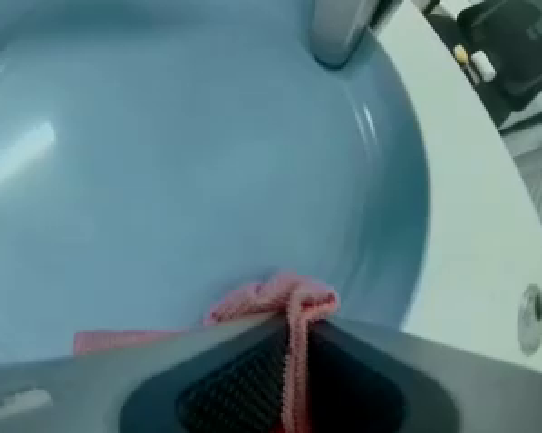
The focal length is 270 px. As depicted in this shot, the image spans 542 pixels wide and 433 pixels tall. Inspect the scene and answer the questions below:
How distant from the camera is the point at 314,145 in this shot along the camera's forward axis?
13.9cm

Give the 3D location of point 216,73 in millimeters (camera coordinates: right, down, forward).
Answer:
(-31, -76, 134)

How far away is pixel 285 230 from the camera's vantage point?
0.135 m

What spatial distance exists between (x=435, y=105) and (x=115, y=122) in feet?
0.767

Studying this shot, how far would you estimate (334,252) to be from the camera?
0.435 ft

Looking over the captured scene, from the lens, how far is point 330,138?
0.457ft

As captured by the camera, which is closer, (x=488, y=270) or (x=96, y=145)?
(x=96, y=145)

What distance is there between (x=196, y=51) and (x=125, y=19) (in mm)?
46

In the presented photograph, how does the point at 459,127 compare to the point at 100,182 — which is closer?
the point at 100,182

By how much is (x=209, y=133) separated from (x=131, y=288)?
8.2 cm

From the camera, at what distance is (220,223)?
13.1cm

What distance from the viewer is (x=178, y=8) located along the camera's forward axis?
12.4 centimetres

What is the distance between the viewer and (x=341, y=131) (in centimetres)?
13.9

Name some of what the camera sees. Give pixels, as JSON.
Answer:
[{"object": "pinkish-red cloth", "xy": [272, 303]}]

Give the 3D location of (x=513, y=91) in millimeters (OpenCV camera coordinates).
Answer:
(995, -481, 790)

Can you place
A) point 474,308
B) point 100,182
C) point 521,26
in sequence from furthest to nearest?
point 521,26, point 474,308, point 100,182

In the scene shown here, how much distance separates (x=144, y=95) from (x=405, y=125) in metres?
0.136

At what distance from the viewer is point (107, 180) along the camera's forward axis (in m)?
0.120
